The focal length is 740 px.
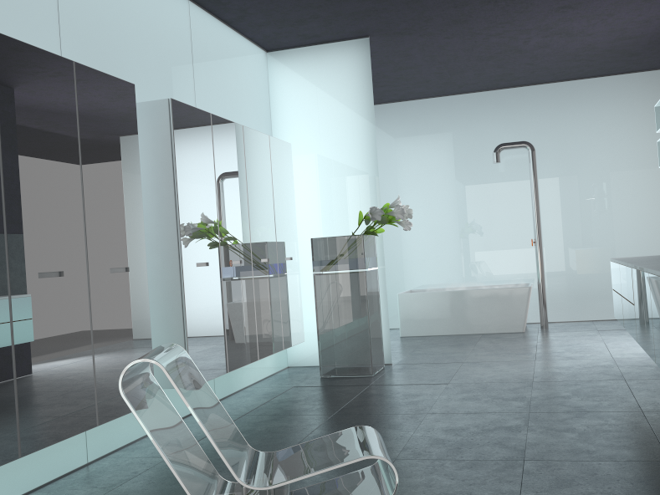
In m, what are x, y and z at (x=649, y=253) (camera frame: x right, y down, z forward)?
(4.88, 0.10, 11.24)

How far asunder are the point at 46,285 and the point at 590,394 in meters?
4.33

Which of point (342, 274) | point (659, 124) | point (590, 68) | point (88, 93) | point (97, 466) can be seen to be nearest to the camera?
point (88, 93)

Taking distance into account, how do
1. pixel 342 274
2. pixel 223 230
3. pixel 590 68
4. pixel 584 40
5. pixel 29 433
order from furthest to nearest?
1. pixel 590 68
2. pixel 584 40
3. pixel 342 274
4. pixel 223 230
5. pixel 29 433

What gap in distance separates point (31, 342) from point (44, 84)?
1.45 m

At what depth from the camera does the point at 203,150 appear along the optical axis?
242 inches

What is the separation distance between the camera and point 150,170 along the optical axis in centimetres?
572

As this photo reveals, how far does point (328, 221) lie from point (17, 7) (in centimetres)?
461

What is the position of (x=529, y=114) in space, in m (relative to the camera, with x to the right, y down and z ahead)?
(3.17, -2.10, 11.72)

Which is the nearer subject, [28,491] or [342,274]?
[28,491]

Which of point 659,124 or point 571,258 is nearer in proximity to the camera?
point 659,124

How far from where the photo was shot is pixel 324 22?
26.1 ft

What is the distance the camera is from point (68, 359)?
4262mm

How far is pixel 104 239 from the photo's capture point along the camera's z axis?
469cm

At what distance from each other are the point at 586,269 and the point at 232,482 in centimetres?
876

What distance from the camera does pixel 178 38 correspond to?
22.1 feet

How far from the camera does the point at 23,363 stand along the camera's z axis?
391 centimetres

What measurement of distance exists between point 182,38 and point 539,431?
4568 millimetres

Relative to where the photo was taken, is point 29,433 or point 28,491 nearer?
point 29,433

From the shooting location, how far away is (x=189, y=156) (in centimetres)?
589

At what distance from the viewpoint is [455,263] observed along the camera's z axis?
12075 mm

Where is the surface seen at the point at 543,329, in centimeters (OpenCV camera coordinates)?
(312, 120, 1079)

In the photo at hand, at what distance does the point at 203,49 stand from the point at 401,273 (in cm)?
612
